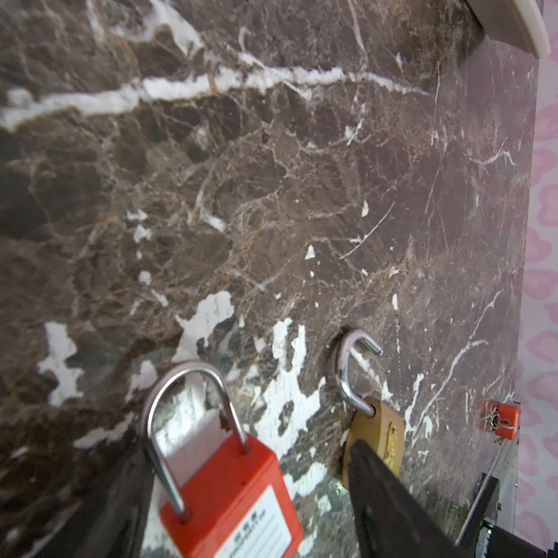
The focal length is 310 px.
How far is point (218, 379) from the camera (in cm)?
11.1
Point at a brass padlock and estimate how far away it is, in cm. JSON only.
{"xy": [379, 427], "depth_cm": 17.0}
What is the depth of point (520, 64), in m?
0.393
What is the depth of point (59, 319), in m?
0.080
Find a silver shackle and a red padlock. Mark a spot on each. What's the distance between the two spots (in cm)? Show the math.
Silver shackle: pixel (183, 368), depth ≈ 10.4 cm
Red padlock: pixel (236, 520), depth ≈ 9.9 cm
Offset across the image ≈ 4.7 cm
Depth offset = 10.4 - 9.9 = 0.5 cm
Total distance = sqrt(offset across the image^2 + depth offset^2) = sqrt(4.7^2 + 0.5^2) = 4.7 cm
